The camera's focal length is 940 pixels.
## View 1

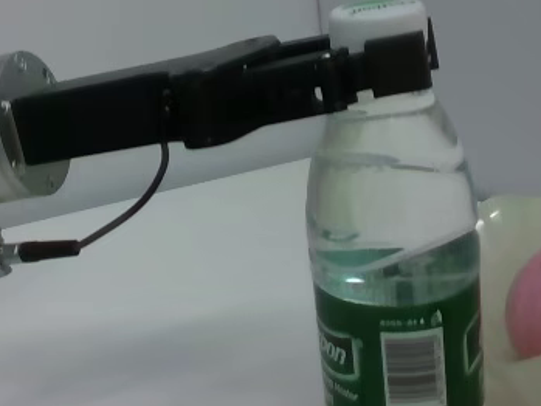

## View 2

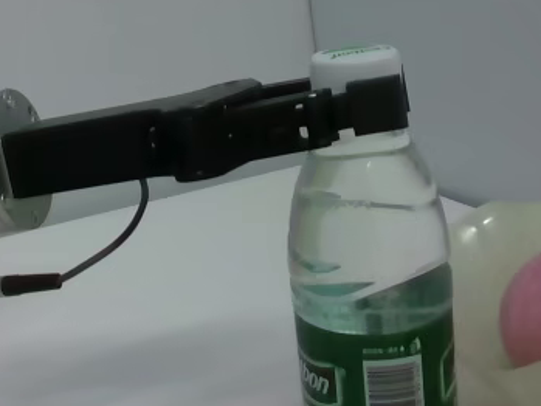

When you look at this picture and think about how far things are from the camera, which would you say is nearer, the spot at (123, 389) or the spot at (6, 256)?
spot at (123, 389)
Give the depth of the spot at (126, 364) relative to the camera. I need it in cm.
52.0
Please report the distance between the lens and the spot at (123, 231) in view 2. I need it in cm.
68.2
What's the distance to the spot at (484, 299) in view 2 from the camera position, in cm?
49.2
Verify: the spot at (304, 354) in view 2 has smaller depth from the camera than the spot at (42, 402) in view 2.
Yes.
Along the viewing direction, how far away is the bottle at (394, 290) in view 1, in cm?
33.4
